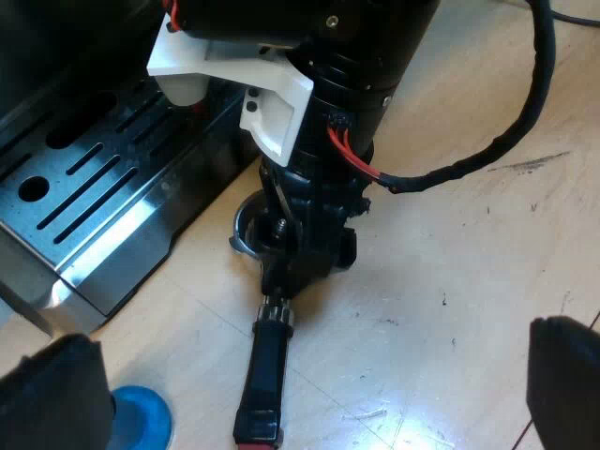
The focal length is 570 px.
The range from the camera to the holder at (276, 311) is 13.7 inches.
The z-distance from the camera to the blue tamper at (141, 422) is 12.5 inches.
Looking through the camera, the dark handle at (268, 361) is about 13.1 inches away.
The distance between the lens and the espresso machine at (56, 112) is 15.2 inches.
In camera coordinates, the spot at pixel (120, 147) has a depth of 14.6 inches.
